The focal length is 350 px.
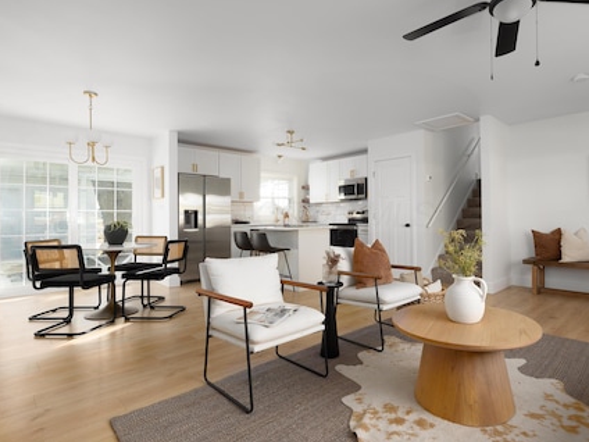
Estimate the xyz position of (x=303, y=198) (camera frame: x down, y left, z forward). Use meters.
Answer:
(-0.58, -0.30, 8.76)

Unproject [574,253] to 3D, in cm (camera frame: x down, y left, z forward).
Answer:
(43, -366, 414)

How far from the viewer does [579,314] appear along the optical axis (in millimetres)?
3537

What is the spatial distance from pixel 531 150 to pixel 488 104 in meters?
1.37

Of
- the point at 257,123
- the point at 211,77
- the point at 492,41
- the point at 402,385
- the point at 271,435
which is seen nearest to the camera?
the point at 271,435

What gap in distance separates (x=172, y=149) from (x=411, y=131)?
12.5 ft

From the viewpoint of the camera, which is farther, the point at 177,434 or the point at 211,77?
the point at 211,77

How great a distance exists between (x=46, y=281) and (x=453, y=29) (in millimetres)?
4269

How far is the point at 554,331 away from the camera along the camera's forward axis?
305 cm

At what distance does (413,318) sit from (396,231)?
392 cm

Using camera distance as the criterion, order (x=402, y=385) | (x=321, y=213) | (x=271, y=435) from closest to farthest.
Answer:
1. (x=271, y=435)
2. (x=402, y=385)
3. (x=321, y=213)

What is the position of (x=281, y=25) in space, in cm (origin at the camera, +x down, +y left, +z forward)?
(-143, 7, 260)

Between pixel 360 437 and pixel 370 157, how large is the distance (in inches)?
204

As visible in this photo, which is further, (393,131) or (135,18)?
(393,131)

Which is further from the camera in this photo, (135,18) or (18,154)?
(18,154)

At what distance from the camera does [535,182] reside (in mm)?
4789

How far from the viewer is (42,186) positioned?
5.67m

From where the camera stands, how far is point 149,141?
6538 millimetres

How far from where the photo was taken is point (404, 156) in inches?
224

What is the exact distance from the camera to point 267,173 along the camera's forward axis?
8.27 meters

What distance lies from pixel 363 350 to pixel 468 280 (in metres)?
1.21

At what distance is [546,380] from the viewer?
2136 millimetres

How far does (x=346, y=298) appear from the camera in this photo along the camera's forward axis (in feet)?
9.70
